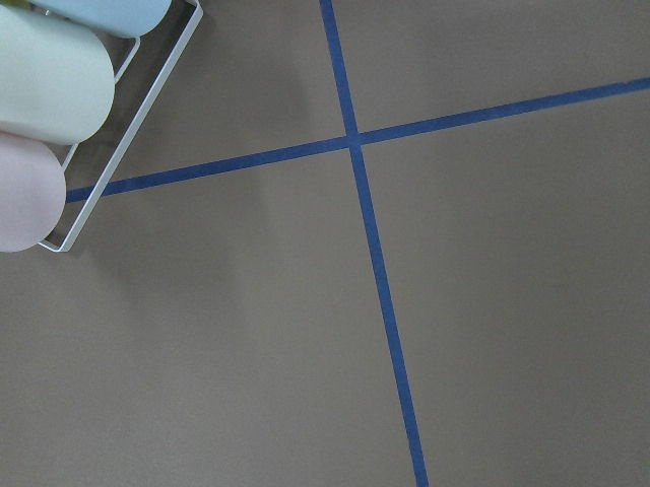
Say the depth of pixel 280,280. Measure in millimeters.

approx. 387 mm

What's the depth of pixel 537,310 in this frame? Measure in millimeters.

approx. 395 mm

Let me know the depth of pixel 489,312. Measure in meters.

approx. 0.394 m

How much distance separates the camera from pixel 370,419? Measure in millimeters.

approx. 392 mm

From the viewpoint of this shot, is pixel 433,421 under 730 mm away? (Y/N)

Y

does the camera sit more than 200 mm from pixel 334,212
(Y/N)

Y

